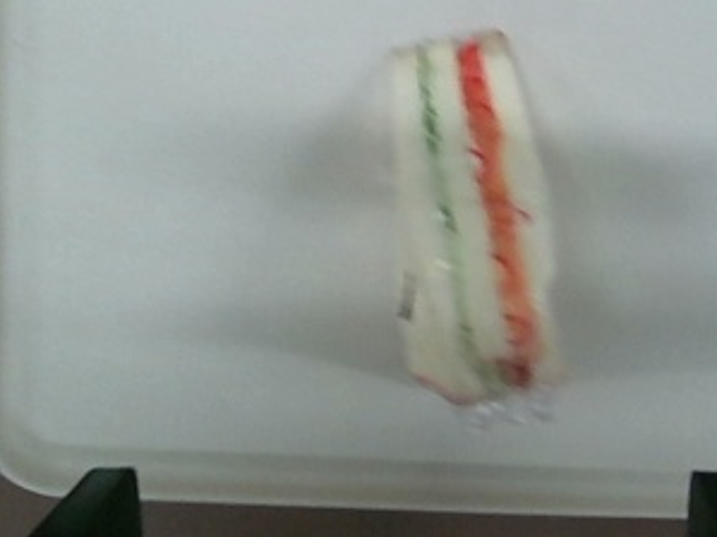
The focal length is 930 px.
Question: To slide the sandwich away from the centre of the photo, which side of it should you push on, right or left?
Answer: left

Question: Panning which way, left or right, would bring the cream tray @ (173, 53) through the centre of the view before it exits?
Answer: left

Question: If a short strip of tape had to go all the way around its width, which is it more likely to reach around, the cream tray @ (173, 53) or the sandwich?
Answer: the sandwich

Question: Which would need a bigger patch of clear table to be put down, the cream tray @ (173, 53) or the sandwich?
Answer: the cream tray

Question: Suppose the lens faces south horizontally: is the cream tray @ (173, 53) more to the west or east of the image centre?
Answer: east

